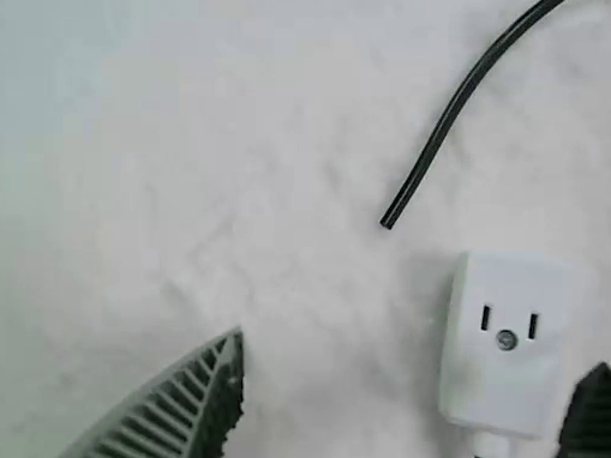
> So how far away from us is the white outlet socket located at (505, 339) in this picture? (Unit: inches) Answer in a sentence.
In this image, the depth of the white outlet socket located at (505, 339) is roughly 5.7 inches.
> What is the depth value of point (48, 67)? (Unit: inches) Tell me briefly.
Point (48, 67) lies at roughly 7.3 inches from the camera.
> What distance is point (168, 267) from the camera at? (Unit: inches) Tell me briefly.
The camera sees point (168, 267) at a depth of 6.8 inches.
> What's the distance from my viewpoint to point (22, 389)? (Unit: inches) Tell me briefly.
Point (22, 389) has a depth from the camera of 6.7 inches.
> How far away does point (377, 296) sit from the point where this was shot? (Unit: inches) Answer in a sentence.
From the viewpoint of this photo, point (377, 296) is 6.5 inches away.
> How far does point (136, 350) lie from the point of view of this shot? (Unit: inches) Answer in a sentence.
The distance between the camera and point (136, 350) comes out to 6.6 inches.
